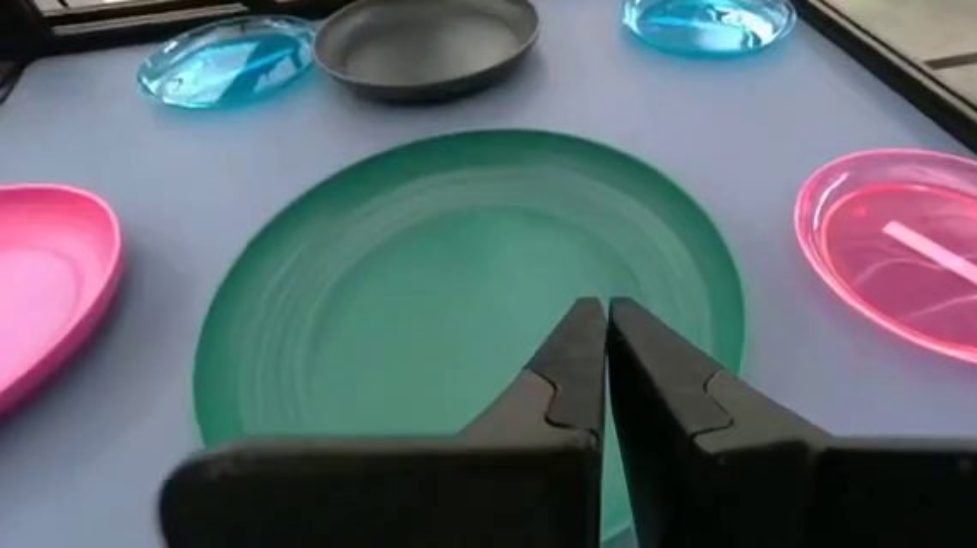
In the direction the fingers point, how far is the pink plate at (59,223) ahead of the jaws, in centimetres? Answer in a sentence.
Along the gripper's pointing direction, the pink plate at (59,223) lies ahead of the fingertips by 23.2 centimetres.
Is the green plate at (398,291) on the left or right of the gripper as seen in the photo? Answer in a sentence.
The lateral correction needed for the green plate at (398,291) is to the left.
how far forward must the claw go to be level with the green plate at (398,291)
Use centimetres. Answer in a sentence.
The forward distance from the fingertips along the gripper's pointing direction to the green plate at (398,291) is 17.2 centimetres.
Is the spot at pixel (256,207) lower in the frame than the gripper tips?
No.
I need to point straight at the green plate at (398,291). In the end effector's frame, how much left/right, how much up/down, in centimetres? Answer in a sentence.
To center the green plate at (398,291) on the tool axis, the gripper moves 9.1 centimetres left and 7.3 centimetres down.
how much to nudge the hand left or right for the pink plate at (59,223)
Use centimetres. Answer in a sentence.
The side offset from the fingertips to the pink plate at (59,223) works out to 31.9 centimetres left.
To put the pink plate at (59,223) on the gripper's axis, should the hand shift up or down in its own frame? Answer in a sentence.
In the tool frame, the vertical direction toward the pink plate at (59,223) is down.
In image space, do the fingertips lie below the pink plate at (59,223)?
Yes.
